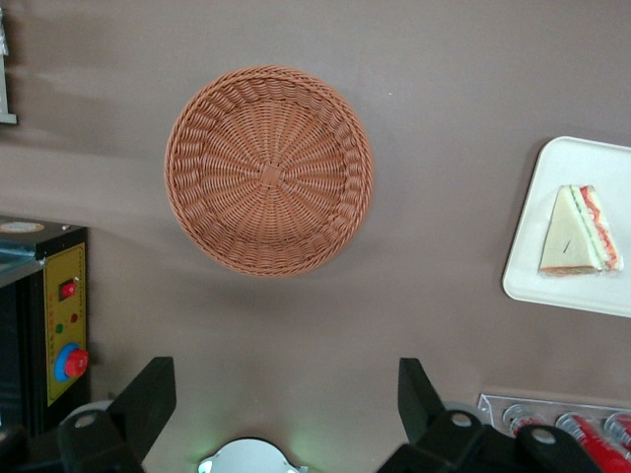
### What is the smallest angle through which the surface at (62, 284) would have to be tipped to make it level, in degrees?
89

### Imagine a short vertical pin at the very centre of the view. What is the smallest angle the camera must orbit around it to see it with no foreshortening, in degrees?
77

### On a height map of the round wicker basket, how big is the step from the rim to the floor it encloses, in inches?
1.7

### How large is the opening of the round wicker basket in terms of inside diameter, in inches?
10.8

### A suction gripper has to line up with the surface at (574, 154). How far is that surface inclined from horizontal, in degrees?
1

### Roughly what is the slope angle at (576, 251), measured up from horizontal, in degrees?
88

